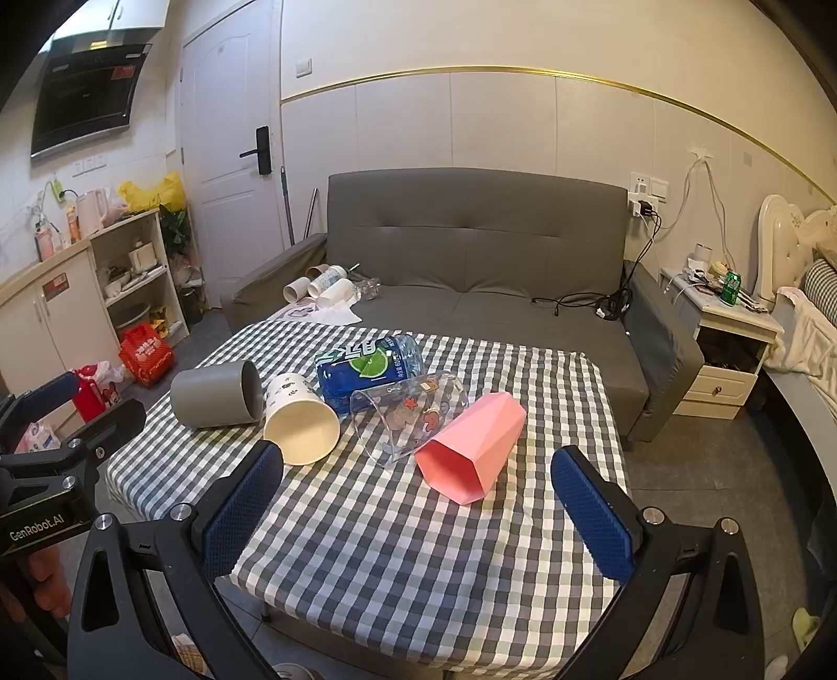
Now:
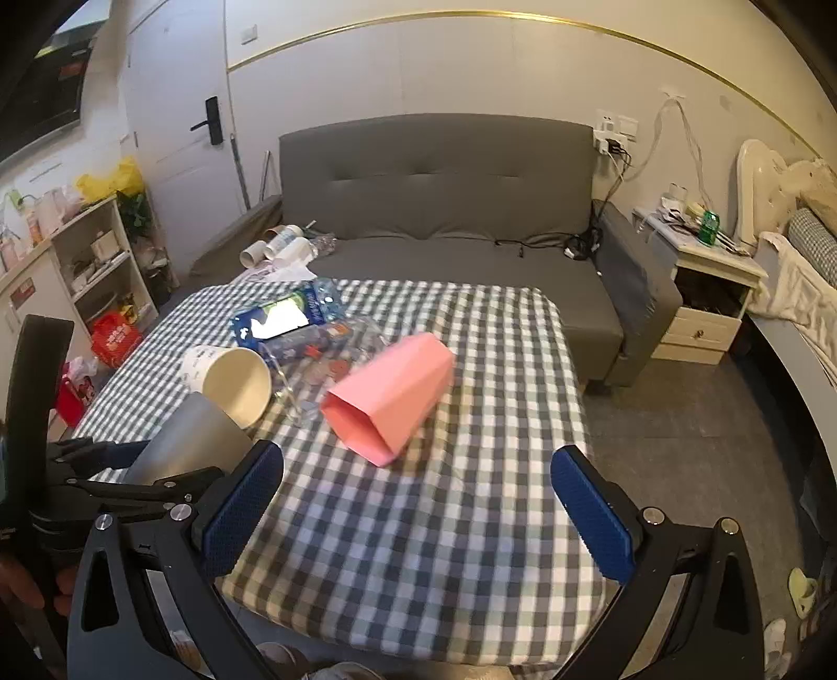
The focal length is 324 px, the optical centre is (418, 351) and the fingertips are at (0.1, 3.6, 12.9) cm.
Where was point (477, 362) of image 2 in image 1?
[537, 418]
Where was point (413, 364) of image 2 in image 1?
[500, 419]
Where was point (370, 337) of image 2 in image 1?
[458, 394]
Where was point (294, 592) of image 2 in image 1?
[386, 613]
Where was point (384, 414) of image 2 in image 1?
[482, 461]
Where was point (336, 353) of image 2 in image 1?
[427, 406]
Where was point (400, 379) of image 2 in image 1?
[492, 431]
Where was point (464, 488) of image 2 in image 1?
[533, 523]
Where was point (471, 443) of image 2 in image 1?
[536, 487]
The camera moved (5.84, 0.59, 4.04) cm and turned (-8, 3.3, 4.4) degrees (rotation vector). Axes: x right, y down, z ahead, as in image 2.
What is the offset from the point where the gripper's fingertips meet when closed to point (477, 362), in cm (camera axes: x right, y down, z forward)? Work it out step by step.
Same point in image 1: (537, 418)
Lens distortion: too large to triangulate
Estimated depth ≈ 30.3 cm
Right of the camera = (x - centre x) * depth / focal length = (477 - 418) * 30.3 / 324 = 5.5 cm
Down from the camera = (y - centre y) * depth / focal length = (362 - 351) * 30.3 / 324 = 1.0 cm
From the fingertips = (right, down, depth) - fingertips = (5.5, 1.0, 30.3) - (0.1, 3.6, 12.9) = (5.4, -2.6, 17.4) cm
Would the fingertips close on that exact spot? no
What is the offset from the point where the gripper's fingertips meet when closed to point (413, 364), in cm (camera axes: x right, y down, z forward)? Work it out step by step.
Same point in image 1: (500, 419)
Lens distortion: small
Without the rotation = (500, 419) rotated by (8, -3.3, -4.4) degrees = (482, 367)
Shift in x = 482 - 413 = 69 px
Pixels from centre = 482 - 418 = 64 px
Depth = (focal length * move right - pixels from centre * move ahead) / shift = (324 * 5.84 - 64 * 4.04) / 69 = (1892.16 - 258.56) / 69 = 1633.6 / 69 = 23.7 cm
Right of the camera = (x - centre x) * depth / focal length = (413 - 418) * 23.7 / 324 = -0.4 cm
Down from the camera = (y - centre y) * depth / focal length = (364 - 351) * 23.7 / 324 = 1.0 cm
From the fingertips = (right, down, depth) - fingertips = (-0.4, 1.0, 23.7) - (0.1, 3.6, 12.9) = (-0.5, -2.6, 10.8) cm
Would the fingertips close on that exact spot? no
